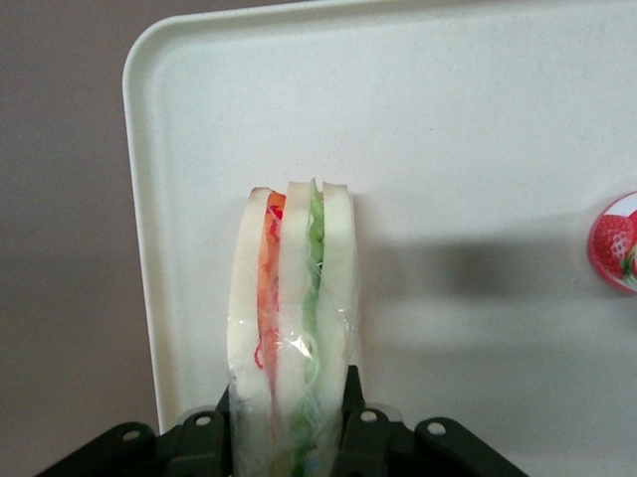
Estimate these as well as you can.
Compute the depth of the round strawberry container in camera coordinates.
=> 17.0 cm
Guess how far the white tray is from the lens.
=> 18.9 cm
